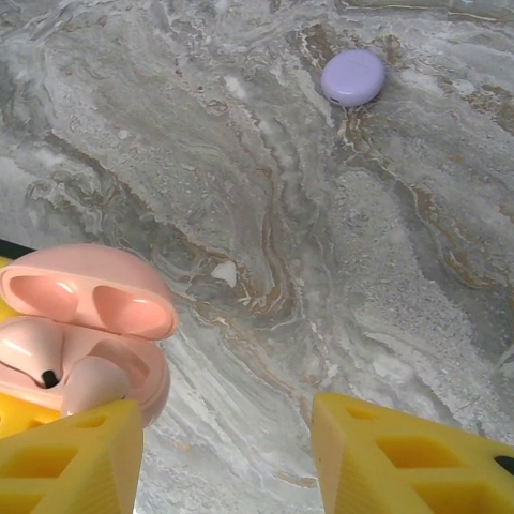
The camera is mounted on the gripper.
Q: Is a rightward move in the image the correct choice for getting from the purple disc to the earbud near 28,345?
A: no
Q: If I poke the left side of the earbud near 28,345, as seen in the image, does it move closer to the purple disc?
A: yes
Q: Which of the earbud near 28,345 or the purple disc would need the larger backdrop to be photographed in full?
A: the purple disc
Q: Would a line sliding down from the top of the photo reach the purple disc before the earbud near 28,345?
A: yes
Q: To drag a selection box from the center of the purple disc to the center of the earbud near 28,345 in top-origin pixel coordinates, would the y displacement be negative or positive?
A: positive
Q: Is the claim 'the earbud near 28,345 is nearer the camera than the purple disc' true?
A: yes
